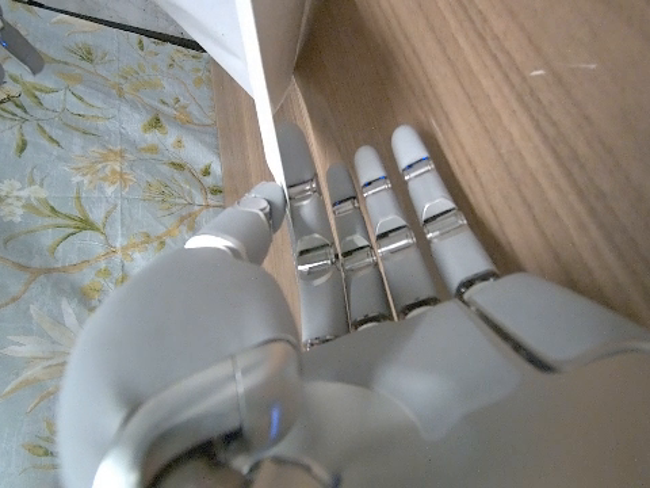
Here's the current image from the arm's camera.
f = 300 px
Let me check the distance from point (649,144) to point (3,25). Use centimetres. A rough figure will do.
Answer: That's roughly 33 cm.
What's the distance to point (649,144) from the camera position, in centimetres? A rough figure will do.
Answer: Point (649,144) sits about 10 cm away.
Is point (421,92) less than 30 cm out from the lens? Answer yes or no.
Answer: yes
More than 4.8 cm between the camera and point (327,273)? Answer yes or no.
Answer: yes
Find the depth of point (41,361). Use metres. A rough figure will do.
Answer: I'd estimate 0.37 m.
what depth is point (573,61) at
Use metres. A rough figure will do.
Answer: The camera is 0.12 m from point (573,61).
